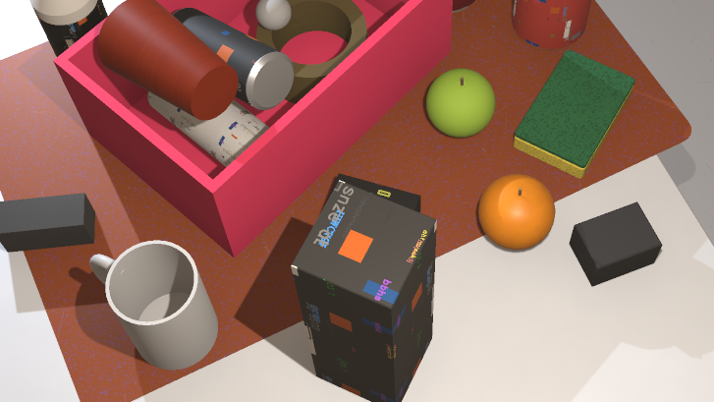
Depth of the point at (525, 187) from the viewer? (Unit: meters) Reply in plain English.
The camera is 0.931 metres from the point at (525, 187).
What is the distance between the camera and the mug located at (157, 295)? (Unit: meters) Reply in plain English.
Close to 0.955 metres.
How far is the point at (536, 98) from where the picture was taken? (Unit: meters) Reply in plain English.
1.015 metres from the camera.
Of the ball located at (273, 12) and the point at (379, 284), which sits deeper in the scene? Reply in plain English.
It would be the ball located at (273, 12).
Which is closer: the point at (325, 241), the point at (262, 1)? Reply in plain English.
Going with the point at (325, 241).
